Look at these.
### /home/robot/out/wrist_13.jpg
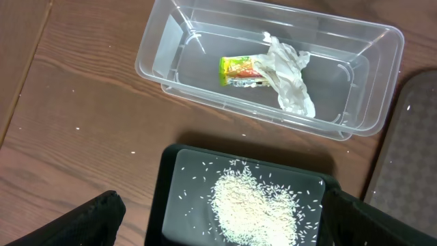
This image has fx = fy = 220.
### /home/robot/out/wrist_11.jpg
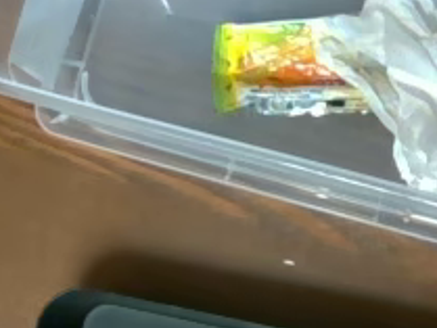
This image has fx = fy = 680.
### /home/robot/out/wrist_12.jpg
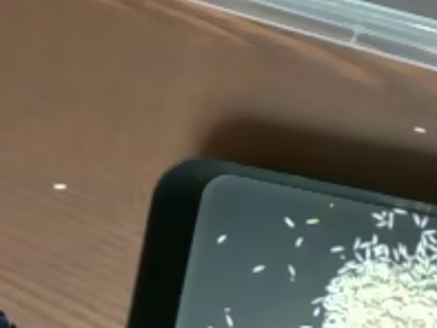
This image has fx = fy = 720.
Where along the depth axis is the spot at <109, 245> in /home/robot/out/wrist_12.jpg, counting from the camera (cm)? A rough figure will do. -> By my estimate, the spot at <109, 245> in /home/robot/out/wrist_12.jpg is 43cm from the camera.
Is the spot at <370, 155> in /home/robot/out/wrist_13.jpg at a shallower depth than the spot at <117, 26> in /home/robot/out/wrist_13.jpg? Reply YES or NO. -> YES
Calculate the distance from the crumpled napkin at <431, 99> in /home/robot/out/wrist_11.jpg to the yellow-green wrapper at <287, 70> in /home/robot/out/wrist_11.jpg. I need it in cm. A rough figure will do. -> Taking depth into account, the crumpled napkin at <431, 99> in /home/robot/out/wrist_11.jpg and the yellow-green wrapper at <287, 70> in /home/robot/out/wrist_11.jpg are 8cm apart.
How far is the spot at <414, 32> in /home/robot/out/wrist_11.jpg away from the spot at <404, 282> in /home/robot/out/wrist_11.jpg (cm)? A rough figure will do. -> distance from the spot at <414, 32> in /home/robot/out/wrist_11.jpg to the spot at <404, 282> in /home/robot/out/wrist_11.jpg is roughly 13cm
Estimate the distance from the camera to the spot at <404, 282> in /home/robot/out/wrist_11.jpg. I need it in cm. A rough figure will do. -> The spot at <404, 282> in /home/robot/out/wrist_11.jpg has a depth from the camera of 36cm.
